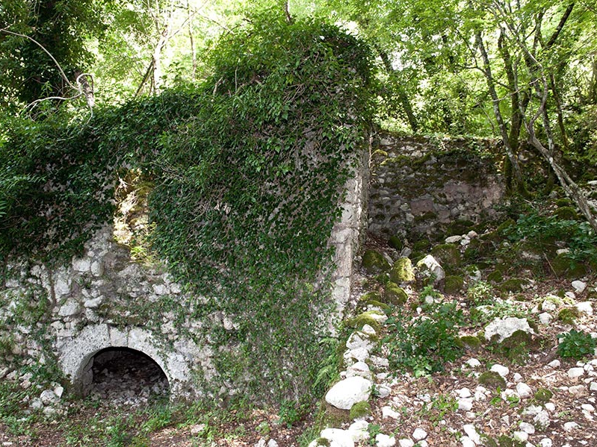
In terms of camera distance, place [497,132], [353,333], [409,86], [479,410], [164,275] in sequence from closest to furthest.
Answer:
[479,410]
[353,333]
[164,275]
[409,86]
[497,132]

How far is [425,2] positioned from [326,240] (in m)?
3.84

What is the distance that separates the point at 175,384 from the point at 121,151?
3171 mm

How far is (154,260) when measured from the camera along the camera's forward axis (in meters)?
5.11

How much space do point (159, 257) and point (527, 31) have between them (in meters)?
6.94

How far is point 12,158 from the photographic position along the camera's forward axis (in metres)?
5.35

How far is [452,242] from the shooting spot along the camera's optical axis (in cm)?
611

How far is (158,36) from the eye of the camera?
8.54 metres

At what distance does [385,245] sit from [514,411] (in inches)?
141

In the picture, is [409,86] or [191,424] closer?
[191,424]

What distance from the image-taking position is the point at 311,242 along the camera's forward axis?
4.54 meters

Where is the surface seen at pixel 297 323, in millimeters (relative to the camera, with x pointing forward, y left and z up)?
(4537, 21, -1151)

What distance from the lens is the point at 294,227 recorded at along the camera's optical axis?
4.59 metres

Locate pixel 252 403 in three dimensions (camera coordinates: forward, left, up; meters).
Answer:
(4.71, 0.56, -2.16)

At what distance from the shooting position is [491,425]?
3.04 metres

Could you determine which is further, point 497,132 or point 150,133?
point 497,132

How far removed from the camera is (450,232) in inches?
259

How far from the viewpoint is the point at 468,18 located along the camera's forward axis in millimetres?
5473

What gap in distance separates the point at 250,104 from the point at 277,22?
40.9 inches

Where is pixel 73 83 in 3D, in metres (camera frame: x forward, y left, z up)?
(7.02, 4.09, 2.55)

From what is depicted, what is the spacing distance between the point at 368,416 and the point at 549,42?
6359 mm

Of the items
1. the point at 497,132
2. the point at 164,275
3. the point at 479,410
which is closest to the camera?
the point at 479,410

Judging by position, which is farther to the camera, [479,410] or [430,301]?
[430,301]
